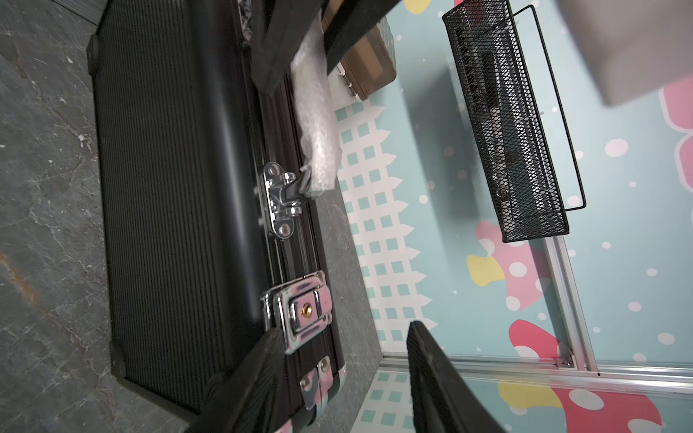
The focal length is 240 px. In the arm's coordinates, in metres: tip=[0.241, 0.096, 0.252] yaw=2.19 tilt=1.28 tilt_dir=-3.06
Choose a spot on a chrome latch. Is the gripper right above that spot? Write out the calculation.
Chrome latch: pixel (299, 301)
Where the gripper would land: (165, 347)
Error right in the image ≈ 0.000 m
Error up in the image ≈ 0.019 m
Image right, in the arm's axes = (cos(yaw), sin(yaw)) = (cos(2.19), sin(2.19)) = (-0.580, 0.814)
Image up, in the arm's axes = (-sin(yaw), cos(yaw)) = (-0.814, -0.580)
Move = error right × image right + error up × image up = 0.000 × (-0.580, 0.814) + 0.019 × (-0.814, -0.580) = (-0.015, -0.011) m
Target = tip + move = (0.241, 0.096) + (-0.015, -0.011) = (0.226, 0.085) m
Distance to move = √((-0.015)² + (-0.011)²) = 0.019 m
Lined up (within 0.02 m)? 0.019 < 0.02, so yes
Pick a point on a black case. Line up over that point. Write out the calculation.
Black case: pixel (191, 132)
Where the gripper would land: (165, 347)
Error right in the image ≈ -0.053 m (as if seen from straight overhead; perspective puts the point's pixel right of the landing spot)
Error up in the image ≈ 0.091 m
Image right, in the arm's axes = (cos(yaw), sin(yaw)) = (cos(2.19), sin(2.19)) = (-0.580, 0.814)
Image up, in the arm's axes = (-sin(yaw), cos(yaw)) = (-0.814, -0.580)
Move = error right × image right + error up × image up = -0.053 × (-0.580, 0.814) + 0.091 × (-0.814, -0.580) = (-0.043, -0.096) m
Target = tip + move = (0.241, 0.096) + (-0.043, -0.096) = (0.198, 0.000) m
Distance to move = √((-0.043)² + (-0.096)²) = 0.105 m
Lined up already (within 0.02 m)? 0.105 ≥ 0.02, so no
